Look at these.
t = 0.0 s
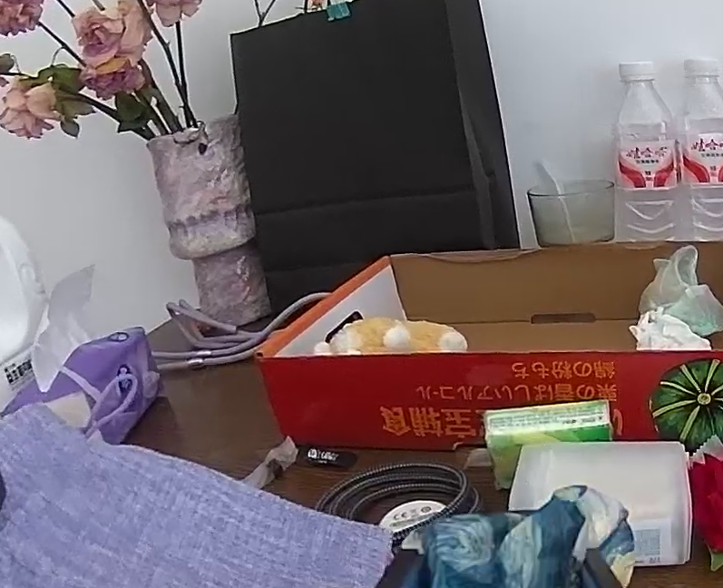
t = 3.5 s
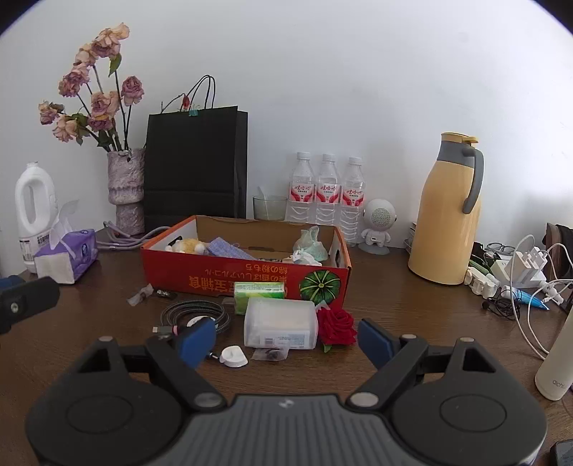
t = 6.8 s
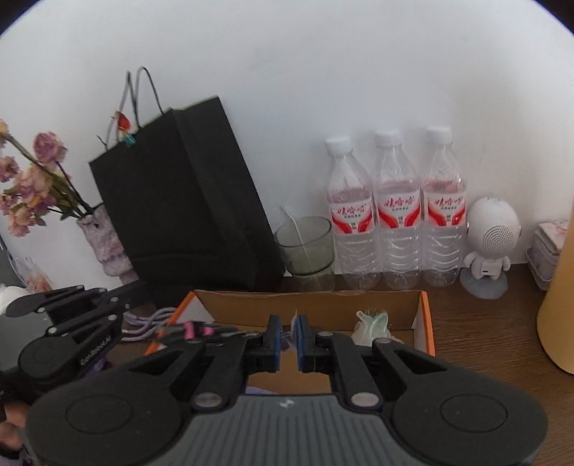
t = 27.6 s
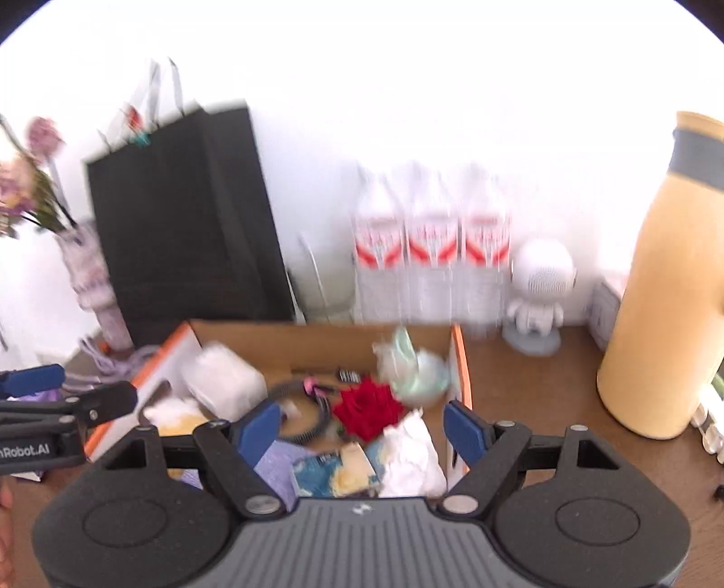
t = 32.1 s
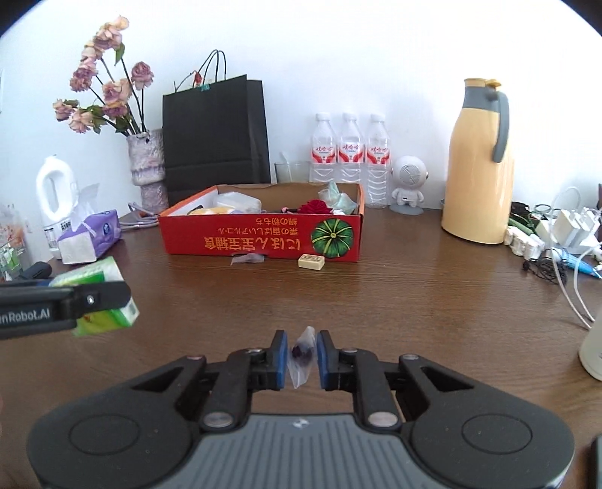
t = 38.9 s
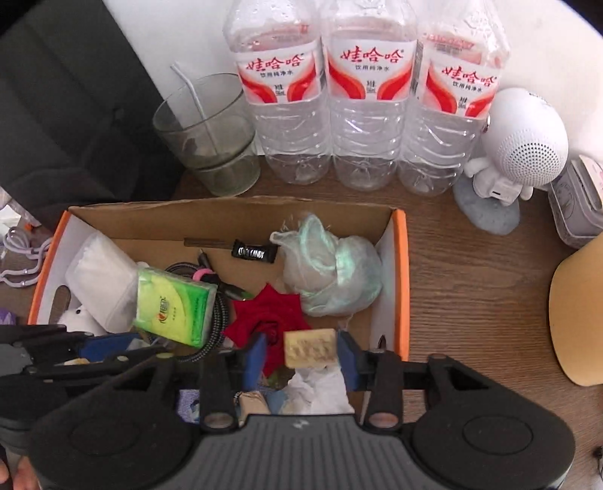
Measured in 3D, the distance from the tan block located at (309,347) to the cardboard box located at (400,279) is 0.064 meters.
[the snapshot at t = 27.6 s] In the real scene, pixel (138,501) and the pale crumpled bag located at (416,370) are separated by 0.278 meters, point to point.
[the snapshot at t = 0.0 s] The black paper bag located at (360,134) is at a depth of 0.642 meters.
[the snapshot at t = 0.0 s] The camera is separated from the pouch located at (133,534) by 0.188 meters.
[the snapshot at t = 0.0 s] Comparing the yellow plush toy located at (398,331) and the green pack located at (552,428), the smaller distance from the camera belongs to the green pack.
